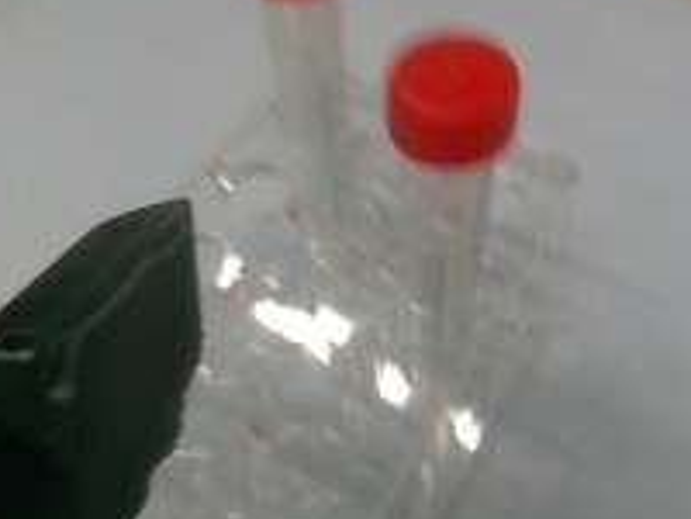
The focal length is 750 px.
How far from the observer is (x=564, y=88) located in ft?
0.947

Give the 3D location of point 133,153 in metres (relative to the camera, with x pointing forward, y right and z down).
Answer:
(0.285, -0.079, -0.040)

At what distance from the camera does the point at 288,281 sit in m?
0.244

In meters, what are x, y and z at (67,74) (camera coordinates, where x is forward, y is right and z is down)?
(0.316, -0.115, -0.077)

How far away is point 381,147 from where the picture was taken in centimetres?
27.7

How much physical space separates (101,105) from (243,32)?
0.067 metres

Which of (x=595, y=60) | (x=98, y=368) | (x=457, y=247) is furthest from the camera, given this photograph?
(x=595, y=60)

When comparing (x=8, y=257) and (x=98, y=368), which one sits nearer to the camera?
(x=98, y=368)

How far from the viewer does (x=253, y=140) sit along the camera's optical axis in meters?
0.284

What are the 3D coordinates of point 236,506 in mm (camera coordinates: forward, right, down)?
(201, -27, 63)

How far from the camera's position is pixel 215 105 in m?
0.298

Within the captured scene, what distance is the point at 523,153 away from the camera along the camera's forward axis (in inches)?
10.62

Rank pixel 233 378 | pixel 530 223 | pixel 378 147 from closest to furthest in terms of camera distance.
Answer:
pixel 233 378 → pixel 530 223 → pixel 378 147

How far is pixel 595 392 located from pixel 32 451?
178 millimetres

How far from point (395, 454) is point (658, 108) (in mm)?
169

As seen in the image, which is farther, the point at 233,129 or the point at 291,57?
the point at 233,129

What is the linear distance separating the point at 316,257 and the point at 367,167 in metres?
0.042

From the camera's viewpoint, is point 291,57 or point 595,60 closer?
point 291,57

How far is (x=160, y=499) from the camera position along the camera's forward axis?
0.202m

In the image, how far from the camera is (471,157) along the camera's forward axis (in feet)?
0.365

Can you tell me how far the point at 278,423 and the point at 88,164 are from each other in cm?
13.2

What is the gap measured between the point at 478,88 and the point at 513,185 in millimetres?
158

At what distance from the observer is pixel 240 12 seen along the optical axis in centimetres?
33.3
